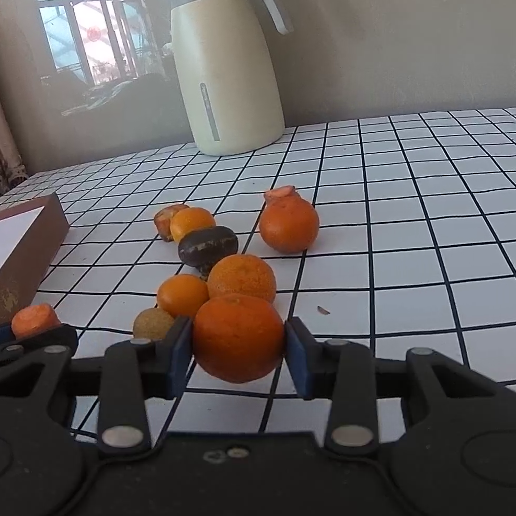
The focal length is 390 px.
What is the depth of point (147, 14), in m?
0.574
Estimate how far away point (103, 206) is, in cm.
46.3
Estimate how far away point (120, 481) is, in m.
0.046
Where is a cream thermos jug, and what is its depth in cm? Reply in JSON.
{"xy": [220, 51], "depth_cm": 45.4}
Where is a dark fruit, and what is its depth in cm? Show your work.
Pixel: (203, 247)
Edges: (184, 263), (230, 229)
Apparent size = sqrt((230 - 184)**2 + (263 - 229)**2) = 57 px
Physical size ~ 4.0 cm
Depth = focal length * physical size / apparent size = 390 * 4.0 / 57 = 27.4 cm
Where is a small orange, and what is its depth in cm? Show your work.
Pixel: (241, 273)
Edges: (209, 274), (275, 279)
Apparent size = sqrt((275 - 209)**2 + (279 - 274)**2) = 66 px
Physical size ~ 3.7 cm
Depth = focal length * physical size / apparent size = 390 * 3.7 / 66 = 21.9 cm
